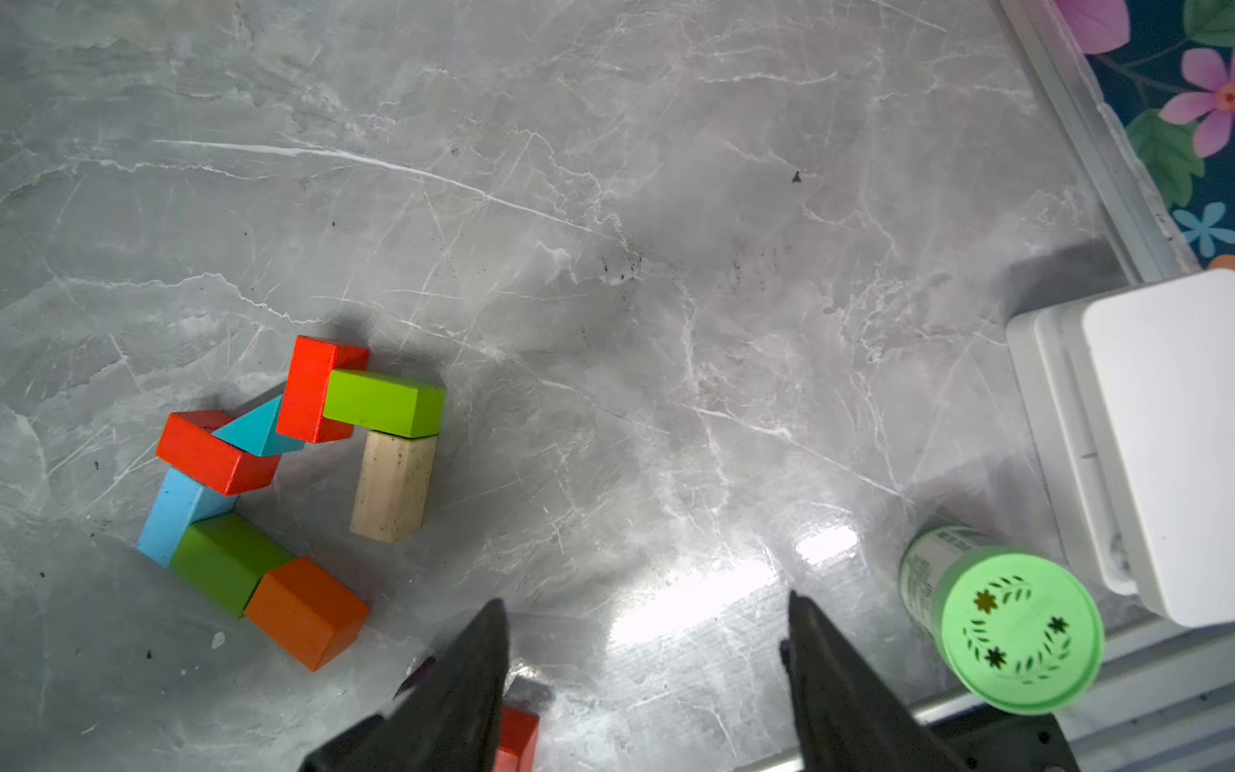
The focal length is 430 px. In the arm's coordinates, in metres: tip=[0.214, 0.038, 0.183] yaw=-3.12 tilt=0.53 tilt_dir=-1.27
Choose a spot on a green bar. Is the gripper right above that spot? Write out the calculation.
Green bar: pixel (383, 403)
Spot straight below the gripper: (676, 480)
Offset right in the image ≈ -0.180 m
Offset up in the image ≈ 0.045 m
Image right, in the arm's axes = (cos(yaw), sin(yaw)) = (cos(-3.12), sin(-3.12)) = (-1.000, -0.022)
Image up, in the arm's axes = (-sin(yaw), cos(yaw)) = (0.022, -1.000)
Move = offset right × image right + offset up × image up = -0.180 × (-1.000, -0.022) + 0.045 × (0.022, -1.000) = (0.181, -0.041) m
Target = tip + move = (0.214, 0.038) + (0.181, -0.041) = (0.395, -0.003) m
Length of the move = √(0.181² + (-0.041)²) = 0.186 m
Lined up (within 0.02 m)? 0.186 ≥ 0.02, so no
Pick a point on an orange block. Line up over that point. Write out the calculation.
Orange block: pixel (302, 606)
Spot straight below the gripper: (676, 480)
Offset right in the image ≈ -0.238 m
Offset up in the image ≈ -0.078 m
Image right, in the arm's axes = (cos(yaw), sin(yaw)) = (cos(-3.12), sin(-3.12)) = (-1.000, -0.022)
Image up, in the arm's axes = (-sin(yaw), cos(yaw)) = (0.022, -1.000)
Move = offset right × image right + offset up × image up = -0.238 × (-1.000, -0.022) + (-0.078) × (0.022, -1.000) = (0.236, 0.083) m
Target = tip + move = (0.214, 0.038) + (0.236, 0.083) = (0.450, 0.121) m
Length of the move = √(0.236² + 0.083²) = 0.250 m
Lined up to begin with (within 0.02 m)? 0.250 ≥ 0.02, so no
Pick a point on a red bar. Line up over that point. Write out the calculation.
Red bar: pixel (229, 470)
Spot straight below the gripper: (676, 480)
Offset right in the image ≈ -0.291 m
Offset up in the image ≈ 0.003 m
Image right, in the arm's axes = (cos(yaw), sin(yaw)) = (cos(-3.12), sin(-3.12)) = (-1.000, -0.022)
Image up, in the arm's axes = (-sin(yaw), cos(yaw)) = (0.022, -1.000)
Move = offset right × image right + offset up × image up = -0.291 × (-1.000, -0.022) + 0.003 × (0.022, -1.000) = (0.291, 0.003) m
Target = tip + move = (0.214, 0.038) + (0.291, 0.003) = (0.505, 0.041) m
Length of the move = √(0.291² + 0.003²) = 0.291 m
Lined up to begin with (within 0.02 m)? 0.291 ≥ 0.02, so no
